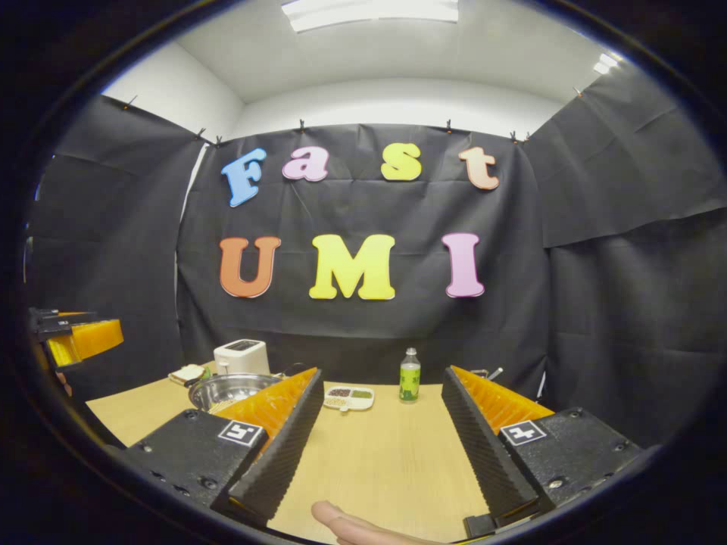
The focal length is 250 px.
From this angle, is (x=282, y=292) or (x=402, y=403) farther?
(x=282, y=292)

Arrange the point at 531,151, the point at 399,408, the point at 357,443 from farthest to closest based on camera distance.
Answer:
the point at 531,151 → the point at 399,408 → the point at 357,443

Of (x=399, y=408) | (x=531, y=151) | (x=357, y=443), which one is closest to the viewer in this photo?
(x=357, y=443)

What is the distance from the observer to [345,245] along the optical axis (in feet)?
3.499

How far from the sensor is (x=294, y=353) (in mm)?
1000

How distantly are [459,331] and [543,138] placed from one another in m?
1.240

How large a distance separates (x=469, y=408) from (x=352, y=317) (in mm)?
941

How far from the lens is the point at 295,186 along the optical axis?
1105 mm

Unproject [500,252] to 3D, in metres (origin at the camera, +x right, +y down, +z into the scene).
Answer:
(0.619, -0.108, 0.976)

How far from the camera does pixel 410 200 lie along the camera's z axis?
1.067 metres

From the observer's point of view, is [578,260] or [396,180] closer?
[578,260]

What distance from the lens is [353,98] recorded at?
1209mm

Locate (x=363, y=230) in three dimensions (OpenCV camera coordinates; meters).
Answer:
(-0.003, -0.212, 1.069)

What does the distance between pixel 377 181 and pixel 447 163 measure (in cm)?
38.6

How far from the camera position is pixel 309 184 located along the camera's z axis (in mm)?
1106

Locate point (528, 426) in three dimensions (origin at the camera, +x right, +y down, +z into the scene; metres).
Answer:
(0.061, 0.066, 0.058)

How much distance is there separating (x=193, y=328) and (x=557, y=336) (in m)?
1.731

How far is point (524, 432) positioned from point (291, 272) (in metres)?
1.068

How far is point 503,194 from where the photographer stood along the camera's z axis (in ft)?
3.230

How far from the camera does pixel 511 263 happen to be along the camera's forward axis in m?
0.952

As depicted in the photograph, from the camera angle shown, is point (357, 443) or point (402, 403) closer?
point (357, 443)

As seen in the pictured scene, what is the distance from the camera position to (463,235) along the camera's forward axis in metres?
1.008

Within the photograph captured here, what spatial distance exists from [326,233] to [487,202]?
2.546 feet
